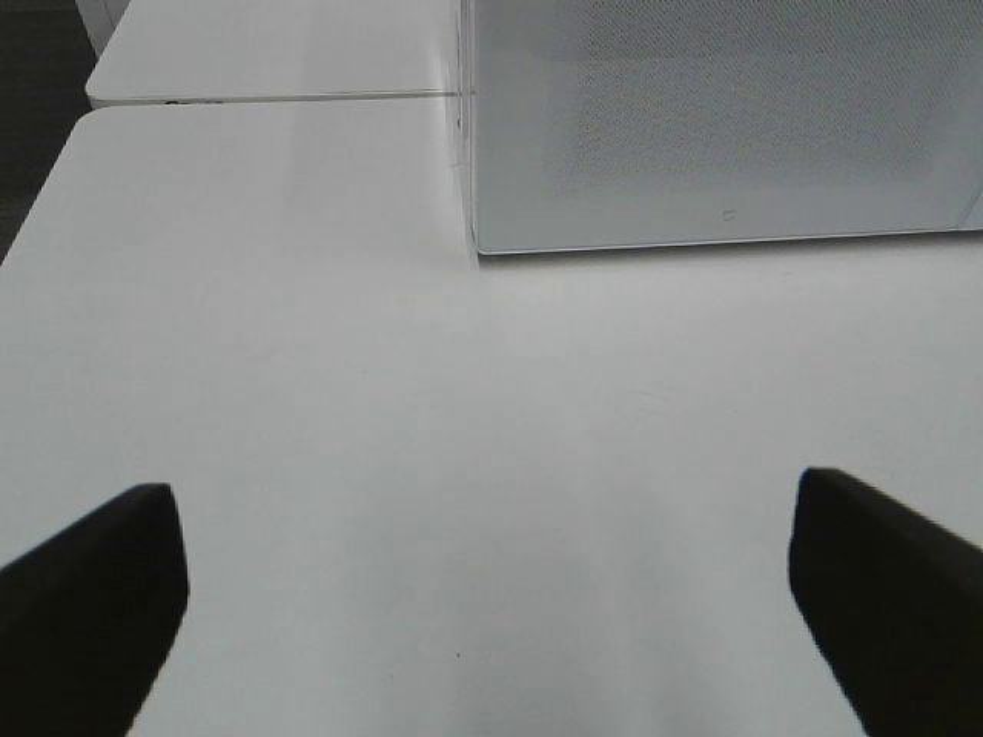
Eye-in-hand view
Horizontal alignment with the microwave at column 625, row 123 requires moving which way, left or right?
right
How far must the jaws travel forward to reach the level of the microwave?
363 millimetres
